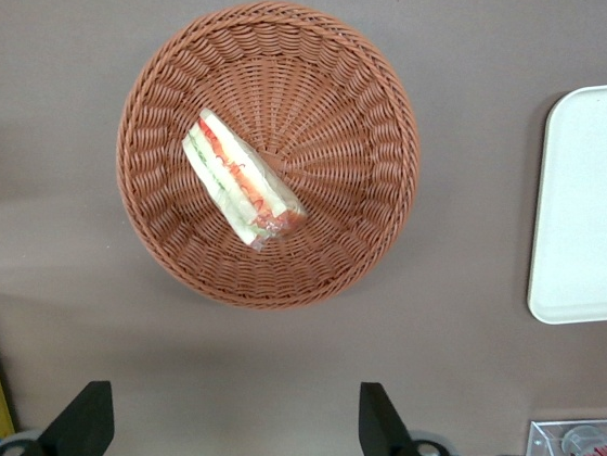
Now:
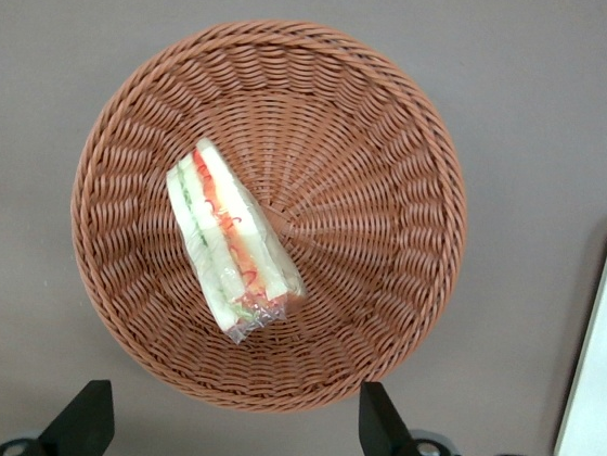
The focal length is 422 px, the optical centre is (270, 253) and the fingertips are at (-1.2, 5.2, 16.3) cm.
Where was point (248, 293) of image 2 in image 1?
[260, 215]
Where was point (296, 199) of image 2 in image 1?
[285, 141]
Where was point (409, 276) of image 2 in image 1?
[383, 183]
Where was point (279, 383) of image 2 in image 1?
[299, 285]
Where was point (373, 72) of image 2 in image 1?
[322, 30]
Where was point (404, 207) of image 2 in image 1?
[371, 130]
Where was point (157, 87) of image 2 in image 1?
[161, 77]
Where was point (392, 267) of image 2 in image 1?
[371, 179]
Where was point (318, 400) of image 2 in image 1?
[330, 291]
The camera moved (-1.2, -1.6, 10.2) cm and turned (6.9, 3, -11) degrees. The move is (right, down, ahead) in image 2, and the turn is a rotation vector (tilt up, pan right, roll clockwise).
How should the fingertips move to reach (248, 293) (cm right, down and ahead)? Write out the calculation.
Same point in image 1: (260, 215)
Lens distortion: small
Without the rotation = (260, 215) rotated by (-6.9, -3, 11) degrees = (241, 262)
Shift in y = 262 - 293 = -31 px
Pixels from centre = 262 - 253 = 9 px
Depth = (focal length * move down - pixels from centre * move ahead) / shift = (422 * (-1.6) - 9 * 10.2) / (-31) = (-675.2 - 91.8) / (-31) = -767 / (-31) = 24.7 cm
Right of the camera = (x - centre x) * depth / focal length = (248 - 270) * 24.7 / 422 = -1.3 cm
Down from the camera = (y - centre y) * depth / focal length = (293 - 253) * 24.7 / 422 = 2.3 cm
From the fingertips = (right, down, depth) - fingertips = (-1.3, 2.3, 24.7) - (-1.2, 5.2, 16.3) = (-0.1, -2.9, 8.4) cm
Is that point where the fingertips would close? no
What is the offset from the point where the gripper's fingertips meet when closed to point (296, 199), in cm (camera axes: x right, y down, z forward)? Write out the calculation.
Same point in image 1: (285, 141)
Lens distortion: small
Without the rotation = (285, 141) rotated by (-6.9, -3, 11) degrees = (279, 196)
Shift in x = 279 - 296 = -17 px
Pixels from centre = 279 - 270 = 9 px
Depth = (focal length * move right - pixels from centre * move ahead) / shift = (422 * (-1.2) - 9 * 10.2) / (-17) = (-506.4 - 91.8) / (-17) = -598.2 / (-17) = 35.2 cm
Right of the camera = (x - centre x) * depth / focal length = (296 - 270) * 35.2 / 422 = 2.2 cm
Down from the camera = (y - centre y) * depth / focal length = (199 - 253) * 35.2 / 422 = -4.5 cm
From the fingertips = (right, down, depth) - fingertips = (2.2, -4.5, 35.2) - (-1.2, 5.2, 16.3) = (3.4, -9.7, 18.9) cm
Is that point where the fingertips would close? no
